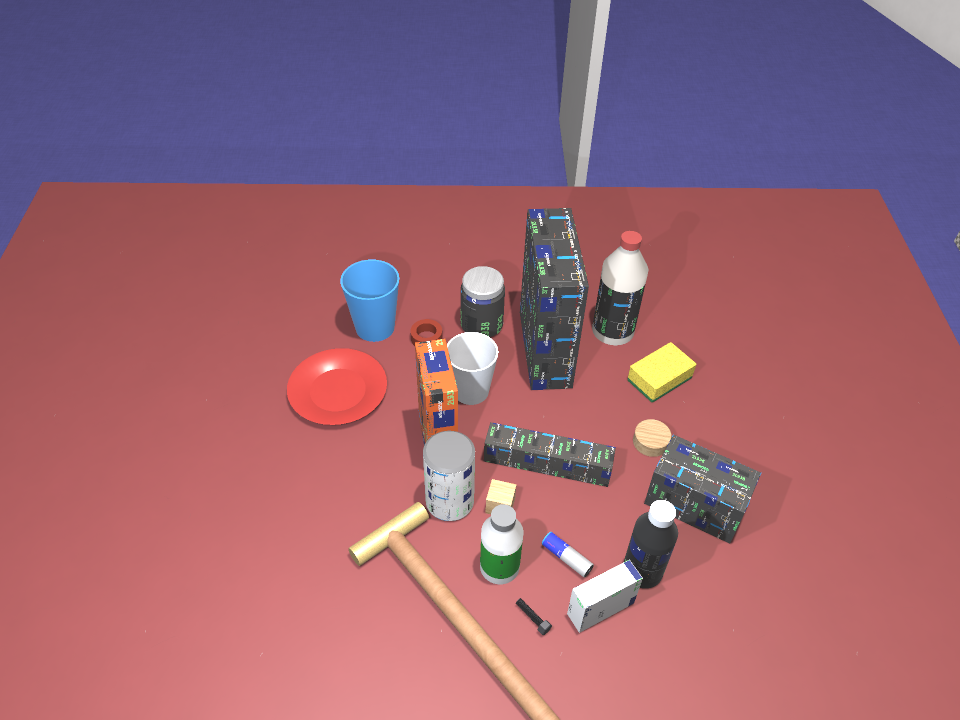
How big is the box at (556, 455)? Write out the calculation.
Physical size ≈ 17.6 cm
Opposite edges: (485, 441), (612, 467)
Size in the image = sqrt((612 - 485)^2 + (467 - 441)^2) = 130 px
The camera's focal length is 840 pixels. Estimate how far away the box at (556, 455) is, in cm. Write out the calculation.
Distance from the camera = focal length * physical size / size in the image = 840 * 17.6 / 130 = 113.7 cm
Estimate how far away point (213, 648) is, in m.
1.013
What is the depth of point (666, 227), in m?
1.550
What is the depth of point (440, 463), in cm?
104.9
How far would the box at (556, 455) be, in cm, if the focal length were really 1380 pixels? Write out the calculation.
Distance from the camera = focal length * physical size / size in the image = 1380 * 17.6 / 130 = 186.8 cm
